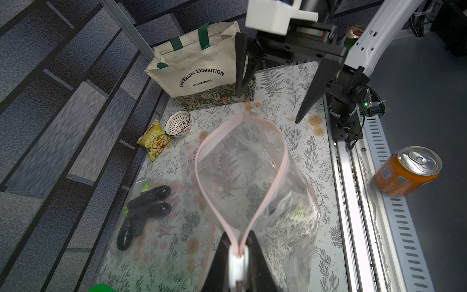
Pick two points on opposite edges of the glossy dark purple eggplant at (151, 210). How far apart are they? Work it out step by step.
Actual span ≈ 14.1 cm
Edges: (127, 213), (171, 208)
Span in the image = √((171 - 127)² + (213 - 208)²) = 44 px
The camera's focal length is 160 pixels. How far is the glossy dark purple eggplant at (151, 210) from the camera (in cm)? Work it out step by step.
Distance from the camera = focal length · actual span / span in the image = 160 · 14.1 / 44 = 51.3 cm
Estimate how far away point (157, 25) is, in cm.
68.1
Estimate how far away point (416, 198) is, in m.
0.353
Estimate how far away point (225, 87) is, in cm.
62.8
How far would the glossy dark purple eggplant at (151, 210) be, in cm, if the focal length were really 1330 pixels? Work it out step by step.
Distance from the camera = focal length · actual span / span in the image = 1330 · 14.1 / 44 = 426.2 cm
